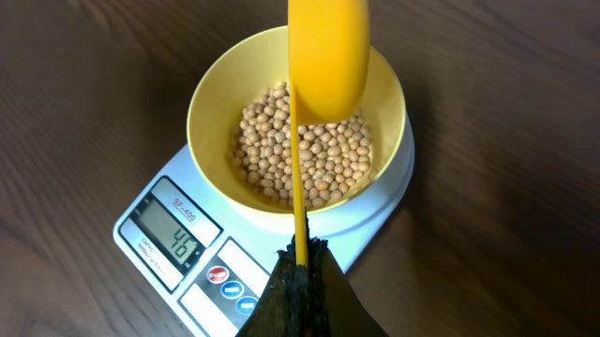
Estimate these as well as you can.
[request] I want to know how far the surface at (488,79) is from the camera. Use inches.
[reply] 9.9in
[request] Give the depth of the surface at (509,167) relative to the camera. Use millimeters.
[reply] 223mm
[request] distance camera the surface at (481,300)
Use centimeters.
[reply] 19.3cm
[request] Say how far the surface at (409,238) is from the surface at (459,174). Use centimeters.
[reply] 6.3cm
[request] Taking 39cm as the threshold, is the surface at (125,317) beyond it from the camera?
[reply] No
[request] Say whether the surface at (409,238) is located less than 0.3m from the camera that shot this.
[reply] Yes
